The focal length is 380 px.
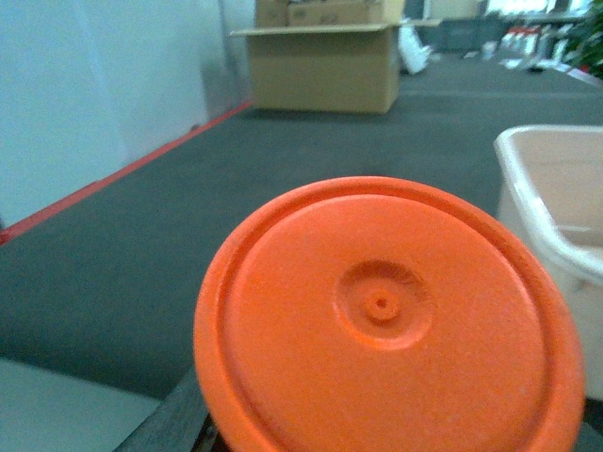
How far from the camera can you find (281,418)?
6.3cm

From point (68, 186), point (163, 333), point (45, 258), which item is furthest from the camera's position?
point (68, 186)

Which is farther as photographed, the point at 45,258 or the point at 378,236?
the point at 45,258

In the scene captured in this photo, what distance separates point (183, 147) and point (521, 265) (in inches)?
40.63

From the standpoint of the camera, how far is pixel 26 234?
0.64 metres

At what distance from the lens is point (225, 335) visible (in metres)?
0.07

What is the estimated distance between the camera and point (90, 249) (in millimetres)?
584

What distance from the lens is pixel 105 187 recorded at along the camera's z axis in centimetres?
78.8

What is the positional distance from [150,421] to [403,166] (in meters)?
0.80

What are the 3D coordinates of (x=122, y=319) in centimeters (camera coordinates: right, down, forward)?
(-22.2, 10.1, 44.6)

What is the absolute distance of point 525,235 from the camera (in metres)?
0.32

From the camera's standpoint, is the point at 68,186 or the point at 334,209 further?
the point at 68,186

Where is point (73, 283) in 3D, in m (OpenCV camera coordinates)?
(-0.321, 0.067, 0.509)

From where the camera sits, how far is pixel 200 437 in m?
0.07

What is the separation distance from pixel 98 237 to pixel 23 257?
0.11 m

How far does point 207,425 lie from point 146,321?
1.346 feet

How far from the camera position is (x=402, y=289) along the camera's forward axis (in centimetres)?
7.4

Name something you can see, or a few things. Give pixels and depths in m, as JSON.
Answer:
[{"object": "orange disc", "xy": [386, 320], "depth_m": 0.072}]
